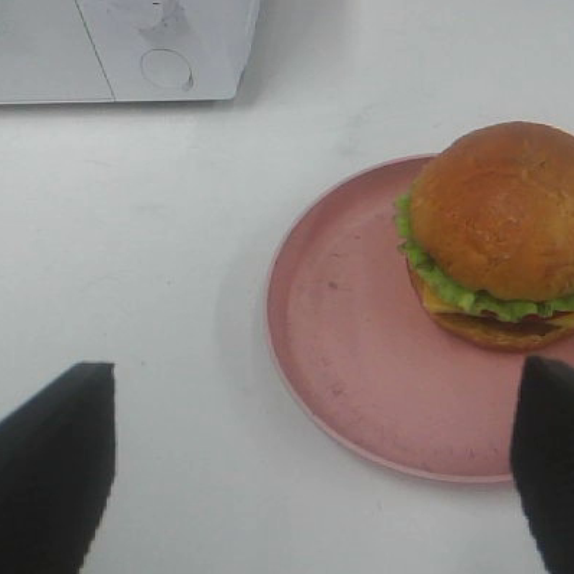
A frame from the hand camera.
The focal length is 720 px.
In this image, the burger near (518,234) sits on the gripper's right.
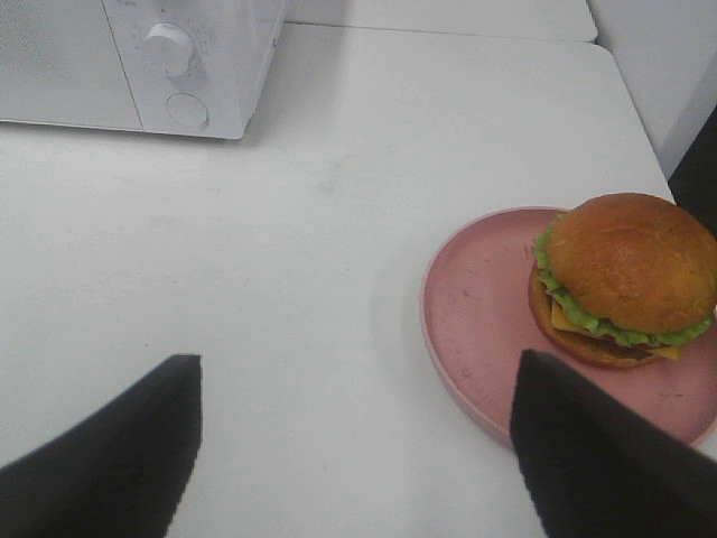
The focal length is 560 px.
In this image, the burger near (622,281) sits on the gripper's right.
